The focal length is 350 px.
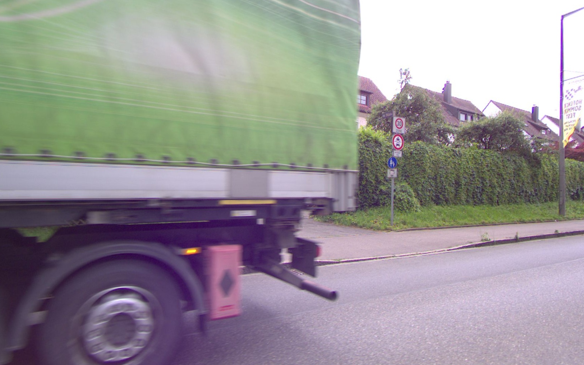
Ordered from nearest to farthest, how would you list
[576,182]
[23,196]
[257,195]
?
[23,196]
[257,195]
[576,182]

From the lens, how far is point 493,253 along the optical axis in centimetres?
923

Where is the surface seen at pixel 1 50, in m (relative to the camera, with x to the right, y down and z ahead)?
(-1.80, -0.79, 2.15)

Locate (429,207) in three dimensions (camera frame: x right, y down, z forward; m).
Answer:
(6.18, 1.06, 16.12)

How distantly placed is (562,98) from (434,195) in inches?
385

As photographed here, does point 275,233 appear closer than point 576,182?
Yes

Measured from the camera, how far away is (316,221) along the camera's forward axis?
161 inches

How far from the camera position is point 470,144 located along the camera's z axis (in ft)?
65.2

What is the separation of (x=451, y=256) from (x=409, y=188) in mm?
7193

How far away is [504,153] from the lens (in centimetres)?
2102

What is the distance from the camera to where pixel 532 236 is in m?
12.6

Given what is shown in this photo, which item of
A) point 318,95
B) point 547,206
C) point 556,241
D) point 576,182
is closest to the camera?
point 318,95

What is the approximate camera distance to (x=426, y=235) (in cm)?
1146

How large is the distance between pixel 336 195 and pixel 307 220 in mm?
620

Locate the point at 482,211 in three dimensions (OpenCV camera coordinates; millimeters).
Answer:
(8888, 1316, 16752)

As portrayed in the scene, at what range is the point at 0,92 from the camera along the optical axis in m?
2.14

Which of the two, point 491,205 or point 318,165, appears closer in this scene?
point 318,165

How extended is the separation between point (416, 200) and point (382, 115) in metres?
13.2

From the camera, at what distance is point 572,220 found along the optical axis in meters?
17.9

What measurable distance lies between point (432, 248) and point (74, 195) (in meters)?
9.41

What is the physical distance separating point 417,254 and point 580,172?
24.7 m

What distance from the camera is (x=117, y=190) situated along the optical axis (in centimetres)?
244

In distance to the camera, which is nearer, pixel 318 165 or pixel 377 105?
pixel 318 165
